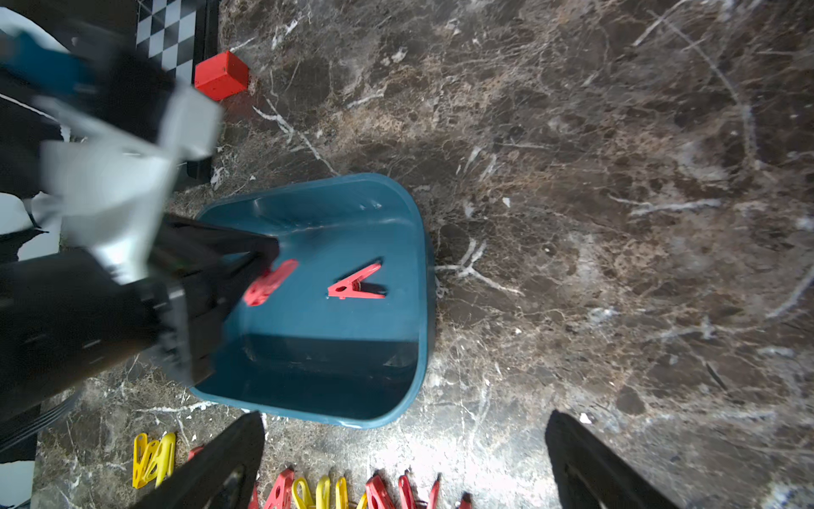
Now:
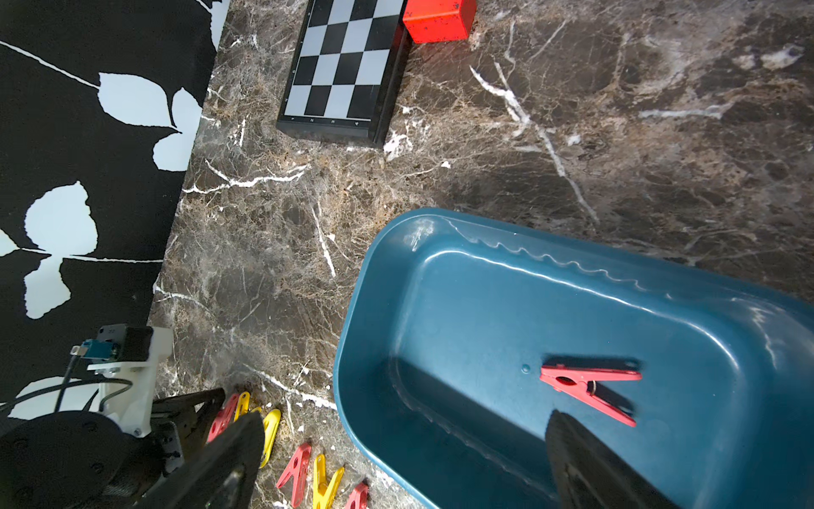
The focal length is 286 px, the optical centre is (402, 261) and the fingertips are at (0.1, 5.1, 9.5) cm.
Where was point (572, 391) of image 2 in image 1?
[346, 293]
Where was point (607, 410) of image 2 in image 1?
[370, 295]
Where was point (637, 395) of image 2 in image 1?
[384, 279]
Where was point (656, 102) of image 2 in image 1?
[353, 96]
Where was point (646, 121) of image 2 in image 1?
[351, 109]
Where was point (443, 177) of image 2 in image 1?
[253, 187]
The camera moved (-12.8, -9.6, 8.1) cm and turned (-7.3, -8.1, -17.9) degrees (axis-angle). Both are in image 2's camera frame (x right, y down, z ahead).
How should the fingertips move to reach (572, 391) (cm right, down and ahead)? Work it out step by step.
Match in image 1: (346, 293)
Lens distortion: small
Corrected for the turn = (346, 293) rotated by (7.3, 8.1, 17.9) degrees = (385, 245)
Disparity in x = 385 − 572 = -187 px
Pixels from centre = 385 − 402 = -17 px
Depth = (focal length × move right − pixels from centre × move ahead) / disparity = (286 × (-12.8) − (-17) × 8.1) / (-187) = (-3660.8 − (-137.7)) / (-187) = -3523.1 / (-187) = 18.8 cm
Right of the camera ≈ 11.2 cm
Down from the camera ≈ 8.0 cm
From the fingertips = (right, down, depth) − fingertips = (11.2, 8.0, 18.8) − (0.1, 5.1, 9.5) = (11.1, 2.9, 9.3) cm
Between the fingers? no
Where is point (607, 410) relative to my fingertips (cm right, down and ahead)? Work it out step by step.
Match in image 1: (370, 295)
Lens distortion: small
Corrected for the turn = (370, 295) rotated by (7.3, 8.1, 17.9) degrees = (407, 254)
Disparity in x = 407 − 607 = -200 px
Pixels from centre = 407 − 402 = 5 px
Depth = (focal length × move right − pixels from centre × move ahead) / disparity = (286 × (-12.8) − 5 × 8.1) / (-200) = (-3660.8 − 40.5) / (-200) = -3701.3 / (-200) = 18.5 cm
Right of the camera ≈ 13.3 cm
Down from the camera ≈ 9.0 cm
From the fingertips = (right, down, depth) − fingertips = (13.3, 9.0, 18.5) − (0.1, 5.1, 9.5) = (13.2, 3.9, 9.0) cm
Between the fingers? no
